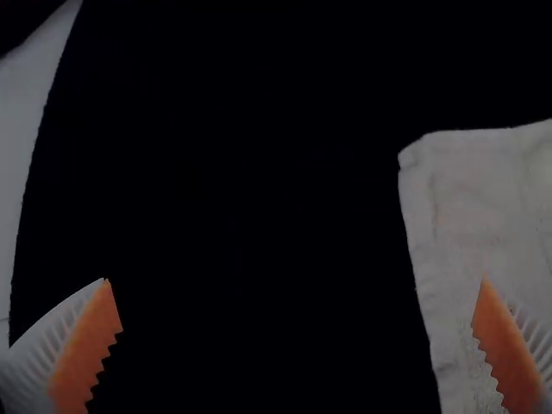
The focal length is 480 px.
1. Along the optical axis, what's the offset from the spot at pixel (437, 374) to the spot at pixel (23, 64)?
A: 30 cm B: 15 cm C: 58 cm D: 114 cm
A
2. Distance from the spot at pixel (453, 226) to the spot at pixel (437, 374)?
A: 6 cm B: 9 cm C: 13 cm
B
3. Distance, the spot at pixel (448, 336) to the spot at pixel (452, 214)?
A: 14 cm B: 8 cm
B
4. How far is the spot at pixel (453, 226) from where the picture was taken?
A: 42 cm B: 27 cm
B
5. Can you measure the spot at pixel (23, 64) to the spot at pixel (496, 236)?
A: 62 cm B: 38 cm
A
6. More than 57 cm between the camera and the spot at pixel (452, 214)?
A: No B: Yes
A
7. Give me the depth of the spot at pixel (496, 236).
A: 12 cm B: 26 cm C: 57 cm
B
